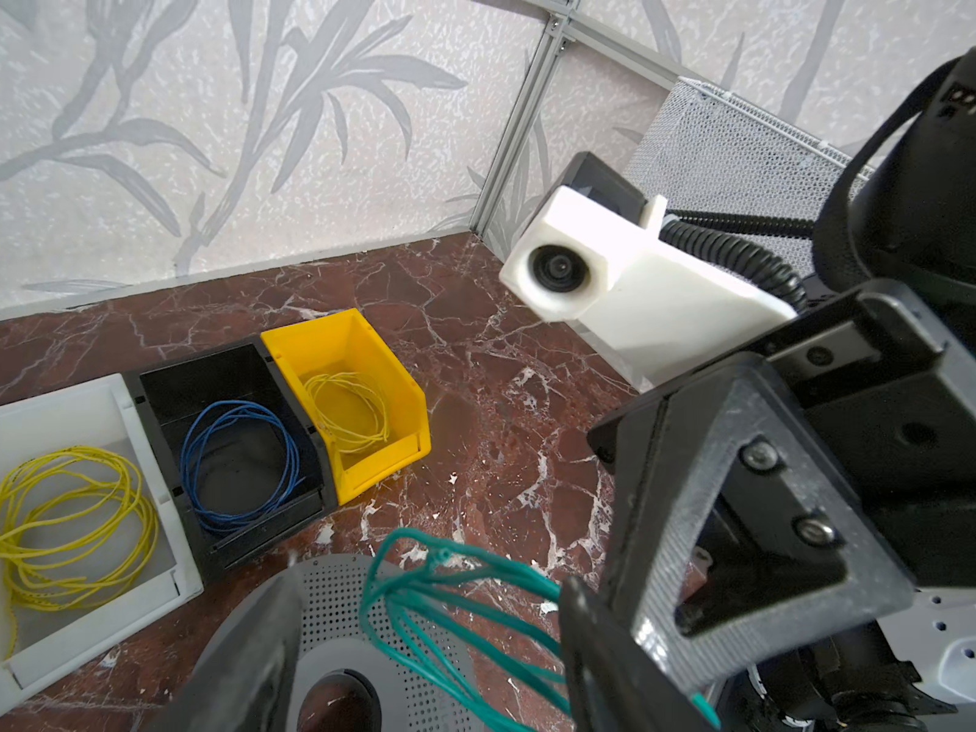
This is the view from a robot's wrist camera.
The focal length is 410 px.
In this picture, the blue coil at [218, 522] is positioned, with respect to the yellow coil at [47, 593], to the right.
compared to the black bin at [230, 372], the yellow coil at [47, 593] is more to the left in this shot.
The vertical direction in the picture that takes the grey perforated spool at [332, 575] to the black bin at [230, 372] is up.
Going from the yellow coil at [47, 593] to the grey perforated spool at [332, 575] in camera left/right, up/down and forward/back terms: 0.211 meters to the right, 0.007 meters up and 0.012 meters forward.
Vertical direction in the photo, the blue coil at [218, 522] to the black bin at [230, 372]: up.
